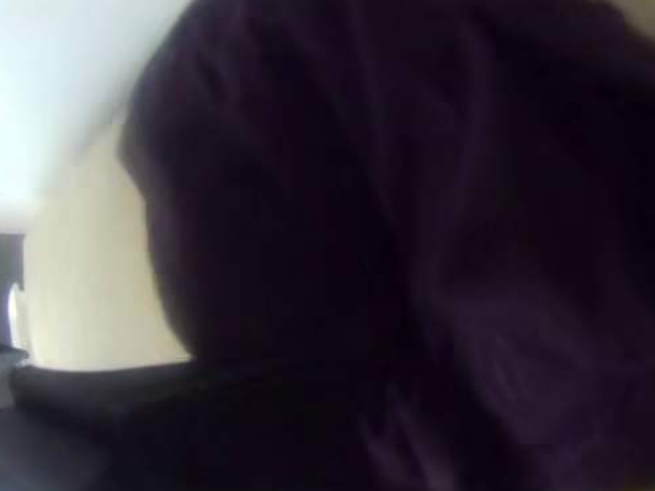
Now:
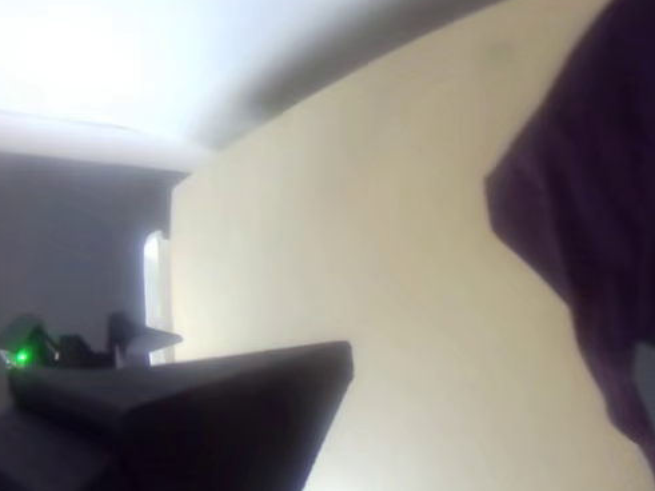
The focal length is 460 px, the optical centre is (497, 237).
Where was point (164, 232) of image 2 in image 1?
[20, 284]
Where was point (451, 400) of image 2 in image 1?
[184, 352]
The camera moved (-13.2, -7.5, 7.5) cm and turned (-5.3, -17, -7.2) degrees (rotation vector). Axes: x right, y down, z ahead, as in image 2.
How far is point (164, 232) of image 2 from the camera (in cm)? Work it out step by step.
Match in image 1: (20, 284)
Lens distortion: too large to triangulate
Depth by eye: about 83.8 cm
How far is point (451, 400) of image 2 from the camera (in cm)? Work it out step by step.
Match in image 1: (184, 352)
Lens distortion: too large to triangulate
Depth by eye: about 29.8 cm
